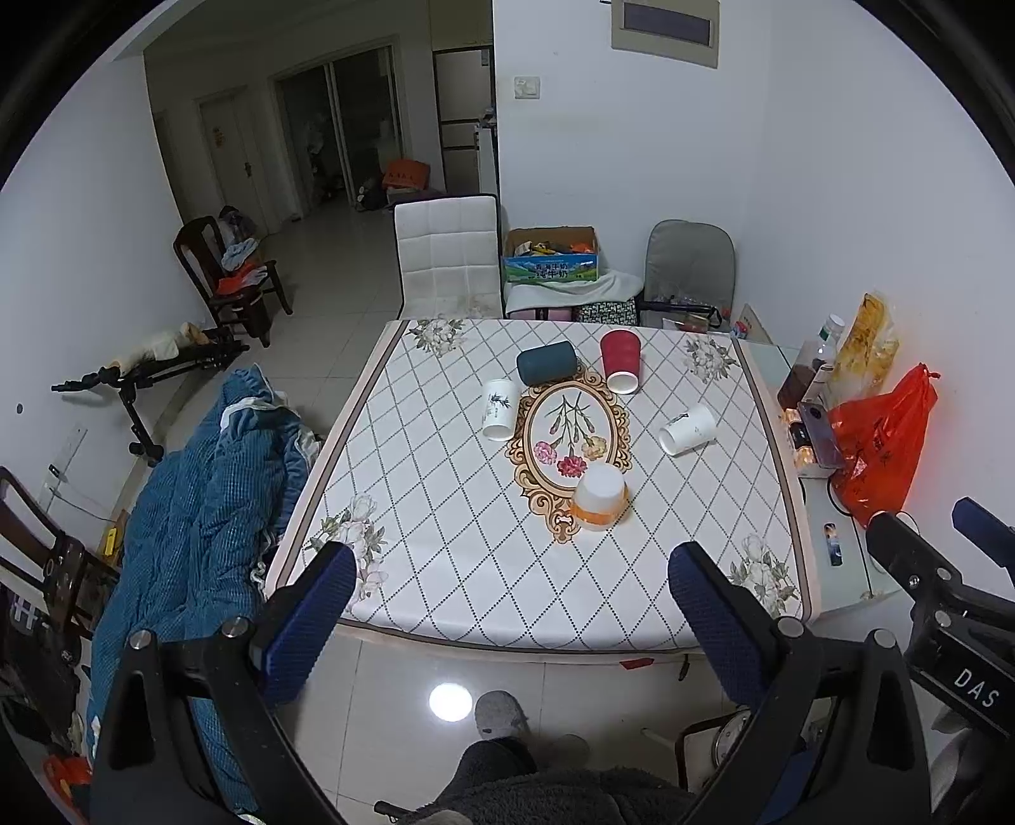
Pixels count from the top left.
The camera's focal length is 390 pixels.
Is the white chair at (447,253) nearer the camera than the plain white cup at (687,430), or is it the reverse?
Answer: The plain white cup sits closer.
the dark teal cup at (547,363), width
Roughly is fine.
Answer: 75 mm, roughly.
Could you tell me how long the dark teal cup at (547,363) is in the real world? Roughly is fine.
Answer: Roughly 117 mm at its longest.
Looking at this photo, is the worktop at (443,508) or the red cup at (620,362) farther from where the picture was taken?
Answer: The red cup is deeper.
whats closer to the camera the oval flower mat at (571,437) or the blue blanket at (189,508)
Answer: Should be the oval flower mat.
